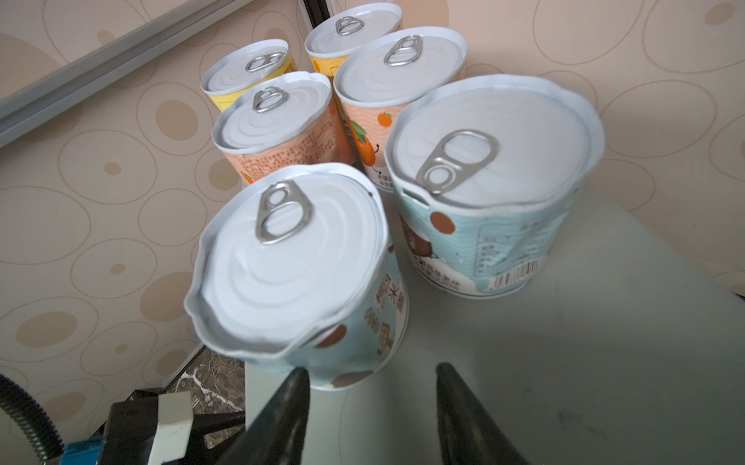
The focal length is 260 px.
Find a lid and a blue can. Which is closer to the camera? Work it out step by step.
Lid: pixel (280, 107), depth ≈ 15.4 cm
Blue can: pixel (495, 147), depth ≈ 9.4 cm
Comparison: 9.4 < 15.4
Closer to the camera: blue can
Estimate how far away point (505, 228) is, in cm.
8.4
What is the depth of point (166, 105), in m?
0.403
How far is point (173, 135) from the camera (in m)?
0.424
